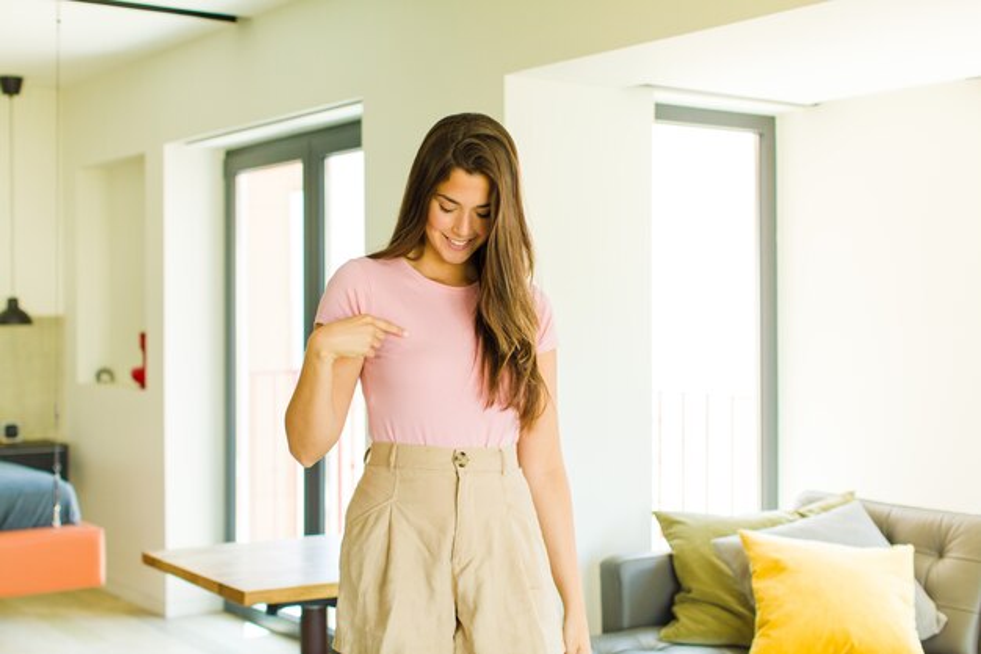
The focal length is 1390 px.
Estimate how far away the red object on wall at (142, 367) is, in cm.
624.6
